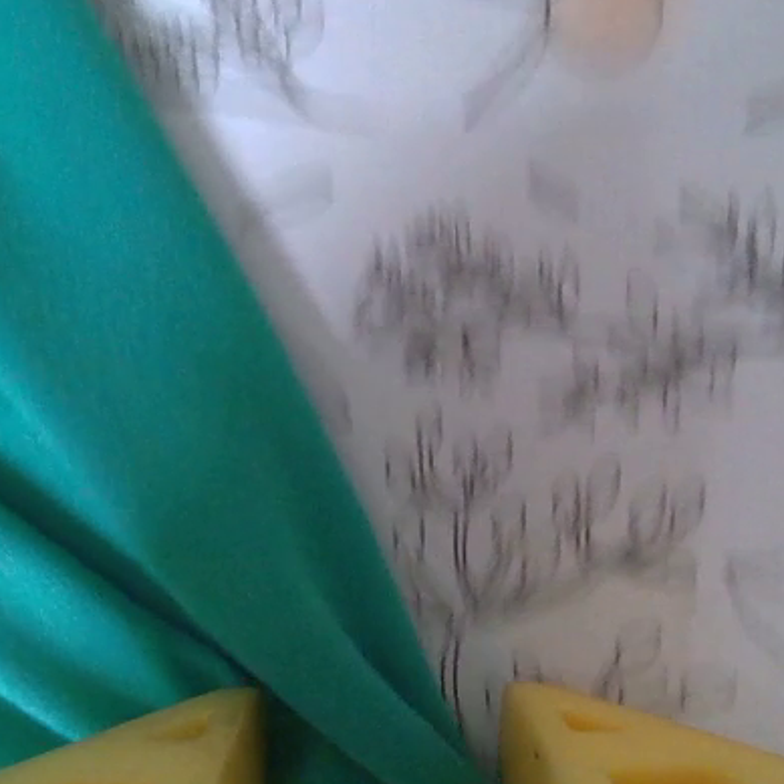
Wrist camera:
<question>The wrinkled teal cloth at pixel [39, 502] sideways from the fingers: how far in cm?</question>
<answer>Left by 4.0 cm.</answer>
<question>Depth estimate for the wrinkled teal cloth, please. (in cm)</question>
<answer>9.2 cm.</answer>
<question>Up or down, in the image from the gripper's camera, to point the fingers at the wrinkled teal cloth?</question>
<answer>Up.</answer>
